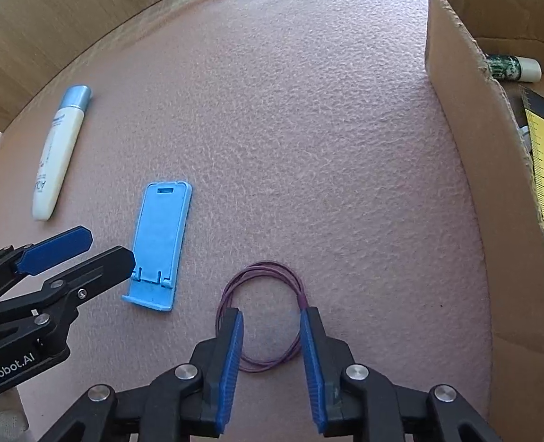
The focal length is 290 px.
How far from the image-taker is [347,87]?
0.504 feet

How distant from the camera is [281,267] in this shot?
0.459ft

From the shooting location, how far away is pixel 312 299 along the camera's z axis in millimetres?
131

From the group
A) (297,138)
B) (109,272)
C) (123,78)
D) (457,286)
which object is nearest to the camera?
(457,286)

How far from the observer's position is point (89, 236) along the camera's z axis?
0.568 ft

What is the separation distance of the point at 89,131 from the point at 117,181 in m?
0.09

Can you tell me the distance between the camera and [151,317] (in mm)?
158

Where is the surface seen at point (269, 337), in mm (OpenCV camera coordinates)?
(-1, 56, 133)

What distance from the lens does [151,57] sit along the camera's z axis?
232 millimetres

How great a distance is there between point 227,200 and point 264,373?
93 mm

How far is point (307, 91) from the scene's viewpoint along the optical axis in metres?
0.16

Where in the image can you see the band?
(260,316)

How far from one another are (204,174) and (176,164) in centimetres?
2.6

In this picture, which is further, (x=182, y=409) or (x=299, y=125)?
(x=299, y=125)

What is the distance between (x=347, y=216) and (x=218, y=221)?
0.226 feet

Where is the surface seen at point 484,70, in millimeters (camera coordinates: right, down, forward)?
(71, -53, 69)

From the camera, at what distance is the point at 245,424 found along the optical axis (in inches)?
4.89

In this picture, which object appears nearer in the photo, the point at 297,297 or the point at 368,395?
the point at 368,395
